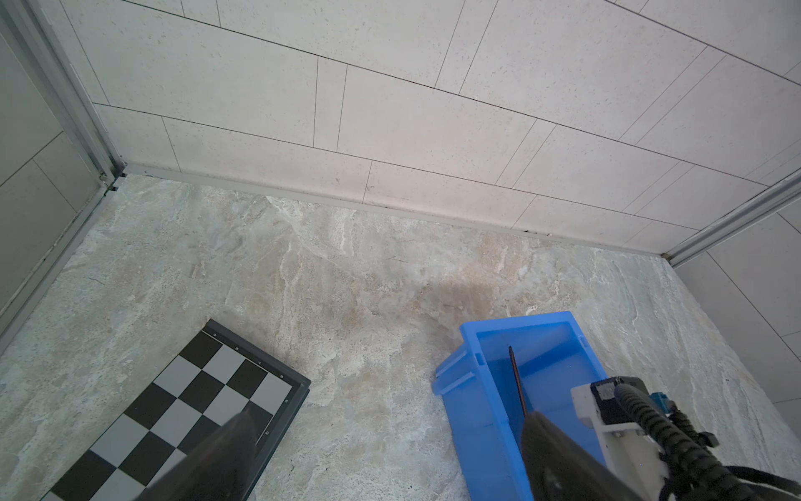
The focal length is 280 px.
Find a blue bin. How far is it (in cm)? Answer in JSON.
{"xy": [555, 355], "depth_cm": 34.5}
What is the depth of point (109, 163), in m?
0.41
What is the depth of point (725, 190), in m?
0.53
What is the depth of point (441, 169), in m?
0.47
